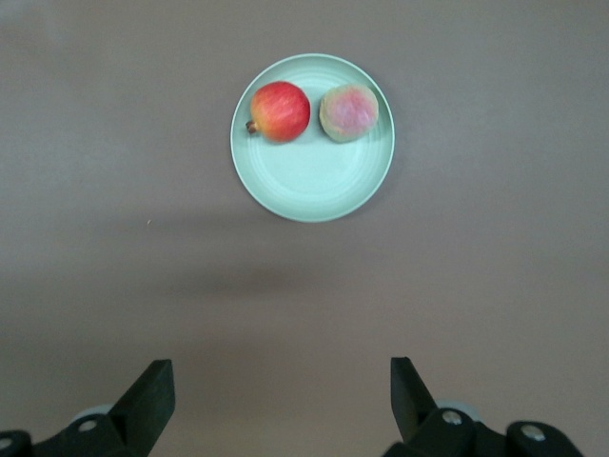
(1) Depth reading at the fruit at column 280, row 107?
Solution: 0.466 metres
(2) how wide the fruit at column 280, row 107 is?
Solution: 0.077 metres
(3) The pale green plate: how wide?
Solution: 0.227 metres
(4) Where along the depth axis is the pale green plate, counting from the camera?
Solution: 0.532 metres
